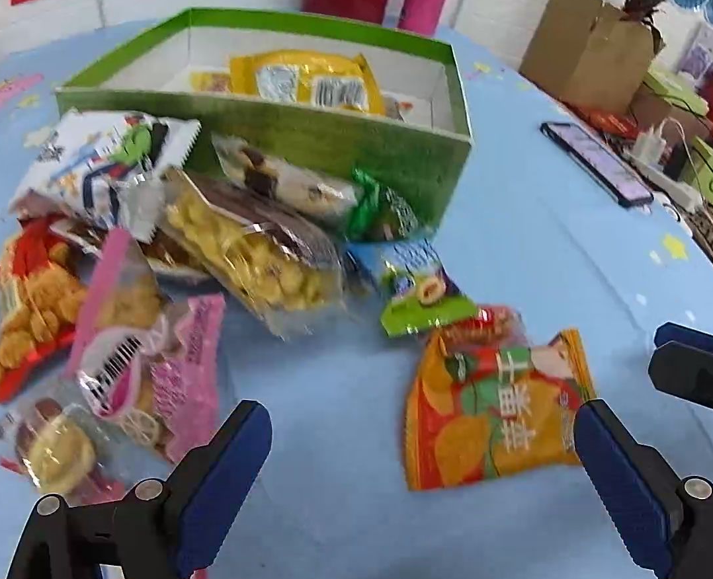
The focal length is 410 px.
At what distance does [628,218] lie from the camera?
0.325 meters

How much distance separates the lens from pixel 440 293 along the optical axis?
18.4 cm

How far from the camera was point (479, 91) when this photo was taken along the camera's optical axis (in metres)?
0.443

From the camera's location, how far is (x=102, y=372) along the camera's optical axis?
128mm

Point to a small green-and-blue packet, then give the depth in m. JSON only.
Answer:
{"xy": [415, 283], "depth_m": 0.179}

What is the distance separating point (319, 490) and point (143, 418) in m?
0.074

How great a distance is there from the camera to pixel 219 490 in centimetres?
8.0

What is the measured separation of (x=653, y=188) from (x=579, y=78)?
29.5cm

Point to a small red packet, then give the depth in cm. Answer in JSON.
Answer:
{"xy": [487, 323], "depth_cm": 18.9}

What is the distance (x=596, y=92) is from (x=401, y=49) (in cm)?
63.2

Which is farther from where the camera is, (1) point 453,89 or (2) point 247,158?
(1) point 453,89

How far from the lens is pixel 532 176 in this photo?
0.330m

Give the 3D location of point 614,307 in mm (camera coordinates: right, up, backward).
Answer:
(178, -12, -242)

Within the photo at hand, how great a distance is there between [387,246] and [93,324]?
0.137m

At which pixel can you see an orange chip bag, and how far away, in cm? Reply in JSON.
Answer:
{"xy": [491, 409], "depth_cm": 16.6}

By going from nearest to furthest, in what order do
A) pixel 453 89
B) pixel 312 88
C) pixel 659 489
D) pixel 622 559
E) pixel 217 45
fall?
pixel 659 489 → pixel 622 559 → pixel 312 88 → pixel 453 89 → pixel 217 45

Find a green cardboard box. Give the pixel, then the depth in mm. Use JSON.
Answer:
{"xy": [315, 138], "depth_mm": 215}

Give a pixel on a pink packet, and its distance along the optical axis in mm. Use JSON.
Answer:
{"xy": [157, 356], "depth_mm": 131}

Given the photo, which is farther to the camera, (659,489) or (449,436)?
(449,436)

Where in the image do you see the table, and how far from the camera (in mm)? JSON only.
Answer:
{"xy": [553, 290], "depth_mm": 242}

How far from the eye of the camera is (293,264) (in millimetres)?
147

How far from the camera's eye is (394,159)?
220mm

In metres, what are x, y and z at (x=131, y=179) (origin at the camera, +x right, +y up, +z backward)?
(-0.107, 0.050, -0.165)
